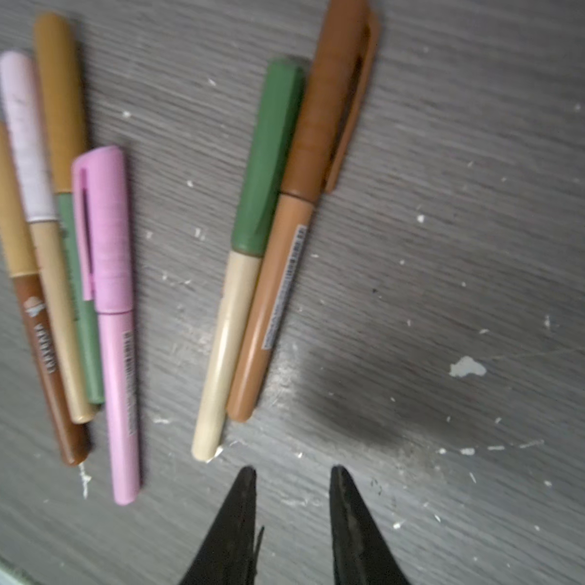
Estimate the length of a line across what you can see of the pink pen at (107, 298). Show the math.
Physical size ≈ 13.4 cm
Endpoints: (97, 148), (121, 504)
Size in pixels = √((121 - 97)² + (504 - 148)²) = 357 px
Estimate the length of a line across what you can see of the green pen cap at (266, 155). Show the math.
Physical size ≈ 1.2 cm
Endpoints: (249, 152), (286, 160)
Size in pixels = √((286 - 249)² + (160 - 152)²) = 38 px
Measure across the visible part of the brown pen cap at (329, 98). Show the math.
Physical size ≈ 1.8 cm
Endpoints: (305, 92), (360, 107)
Size in pixels = √((360 - 305)² + (107 - 92)²) = 57 px
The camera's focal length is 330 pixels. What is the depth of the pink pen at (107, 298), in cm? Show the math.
Distance from the camera = focal length × physical size / size in pixels = 330 × 13.4 / 357 = 12.4 cm
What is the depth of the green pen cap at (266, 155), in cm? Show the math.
Distance from the camera = focal length × physical size / size in pixels = 330 × 1.2 / 38 = 10.4 cm
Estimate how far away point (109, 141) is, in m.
0.13
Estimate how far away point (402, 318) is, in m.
0.11
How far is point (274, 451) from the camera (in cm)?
13.0
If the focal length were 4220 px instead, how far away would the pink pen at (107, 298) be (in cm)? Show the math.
Distance from the camera = focal length × physical size / size in pixels = 4220 × 13.4 / 357 = 158.4 cm
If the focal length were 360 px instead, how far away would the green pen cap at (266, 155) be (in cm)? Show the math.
Distance from the camera = focal length × physical size / size in pixels = 360 × 1.2 / 38 = 11.4 cm
